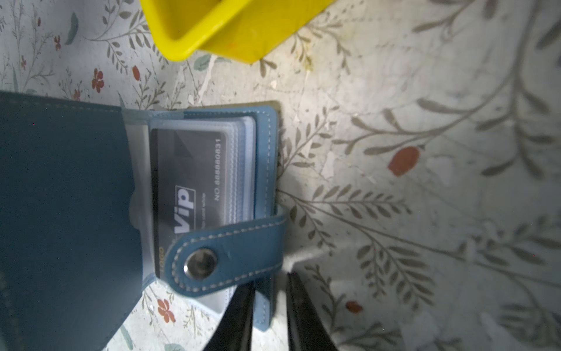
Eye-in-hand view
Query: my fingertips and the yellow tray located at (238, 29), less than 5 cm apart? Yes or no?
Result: No.
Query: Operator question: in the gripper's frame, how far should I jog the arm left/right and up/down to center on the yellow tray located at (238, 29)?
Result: Left 1.1 cm, up 9.7 cm.
